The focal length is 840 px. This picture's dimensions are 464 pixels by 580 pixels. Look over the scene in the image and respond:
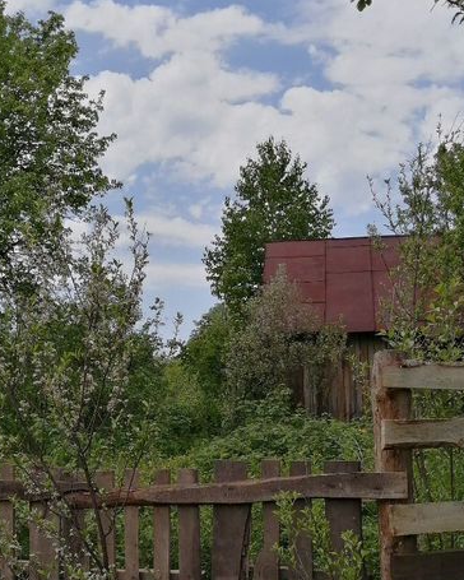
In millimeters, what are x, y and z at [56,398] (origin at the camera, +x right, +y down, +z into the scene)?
(-877, 541, 4122)

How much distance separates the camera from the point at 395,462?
4.19 meters

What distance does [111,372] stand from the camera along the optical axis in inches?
169

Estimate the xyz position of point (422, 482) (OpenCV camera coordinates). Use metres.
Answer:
(1.15, 1.17, 5.06)

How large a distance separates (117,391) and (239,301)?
31137 millimetres

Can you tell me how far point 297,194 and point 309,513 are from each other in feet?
127

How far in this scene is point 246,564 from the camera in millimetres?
4641

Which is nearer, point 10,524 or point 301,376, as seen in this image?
point 10,524

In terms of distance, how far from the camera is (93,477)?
4751mm

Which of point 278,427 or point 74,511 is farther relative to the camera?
point 278,427

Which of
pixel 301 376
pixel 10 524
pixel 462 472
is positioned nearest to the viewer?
pixel 10 524

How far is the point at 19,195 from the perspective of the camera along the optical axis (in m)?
17.1

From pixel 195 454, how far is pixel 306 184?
108 feet

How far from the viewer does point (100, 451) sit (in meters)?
4.45

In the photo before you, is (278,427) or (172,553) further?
(278,427)

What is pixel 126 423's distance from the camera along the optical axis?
15.3 ft

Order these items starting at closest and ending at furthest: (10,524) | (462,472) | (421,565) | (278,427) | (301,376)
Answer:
(421,565) < (10,524) < (462,472) < (278,427) < (301,376)

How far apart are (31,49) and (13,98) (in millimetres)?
2421

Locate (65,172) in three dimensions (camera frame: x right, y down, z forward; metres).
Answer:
(-3.85, -2.68, 19.61)

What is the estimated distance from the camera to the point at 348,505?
4.32m

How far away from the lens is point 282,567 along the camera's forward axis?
14.9 feet

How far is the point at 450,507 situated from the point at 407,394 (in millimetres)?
617

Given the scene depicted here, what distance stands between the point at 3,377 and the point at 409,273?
140 inches
